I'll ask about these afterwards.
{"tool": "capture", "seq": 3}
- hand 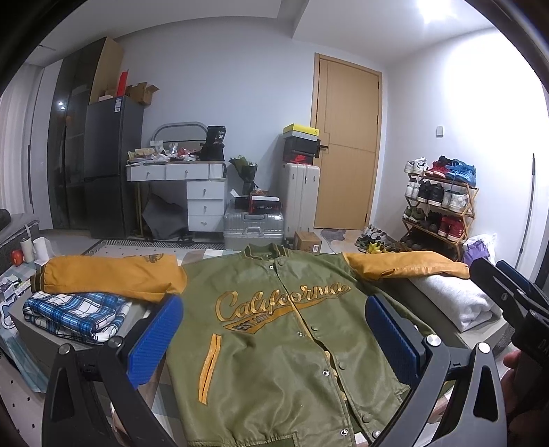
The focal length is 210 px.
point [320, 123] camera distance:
2.12 m
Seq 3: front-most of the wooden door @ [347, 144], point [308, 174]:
point [308, 174]
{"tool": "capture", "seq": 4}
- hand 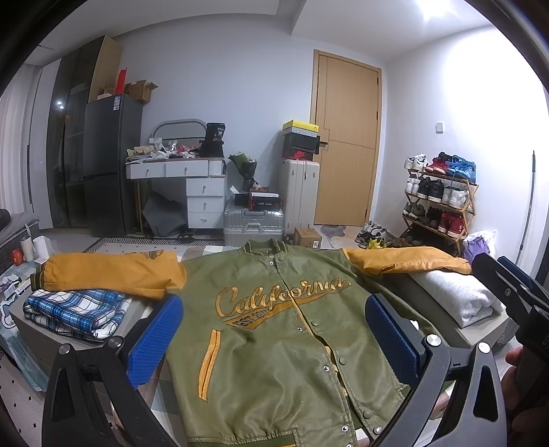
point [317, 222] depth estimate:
2.47 m
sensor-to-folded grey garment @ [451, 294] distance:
0.38 m
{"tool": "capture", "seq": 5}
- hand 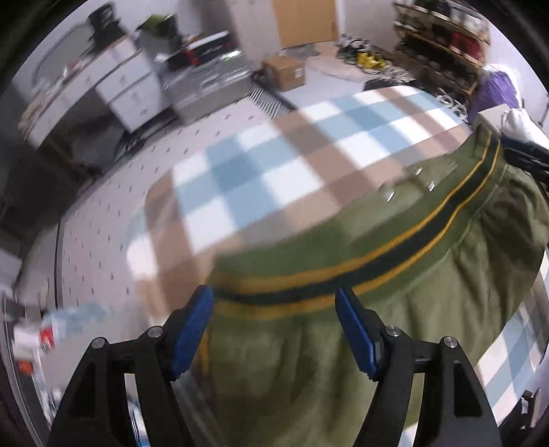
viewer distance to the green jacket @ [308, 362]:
0.15 m
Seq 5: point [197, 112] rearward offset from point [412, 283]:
0.93 m
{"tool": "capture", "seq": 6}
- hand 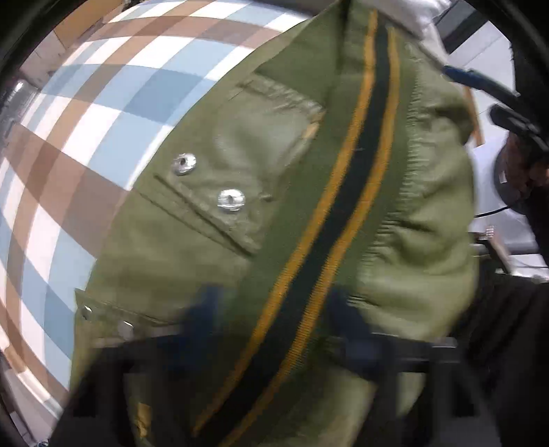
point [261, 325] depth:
0.10 m
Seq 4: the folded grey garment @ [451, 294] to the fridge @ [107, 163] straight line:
2.38 m
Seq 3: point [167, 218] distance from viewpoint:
1.82 m
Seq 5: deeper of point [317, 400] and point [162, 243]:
point [162, 243]
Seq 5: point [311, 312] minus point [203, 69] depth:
-0.71 m
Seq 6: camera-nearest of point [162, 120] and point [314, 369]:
point [314, 369]
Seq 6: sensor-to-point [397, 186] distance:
0.12 m
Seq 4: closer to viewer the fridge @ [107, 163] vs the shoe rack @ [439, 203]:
the shoe rack
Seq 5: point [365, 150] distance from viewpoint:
0.26 m
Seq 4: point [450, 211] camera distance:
1.22 m
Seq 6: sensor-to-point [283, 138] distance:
0.13 m
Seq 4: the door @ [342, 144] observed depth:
2.23 m
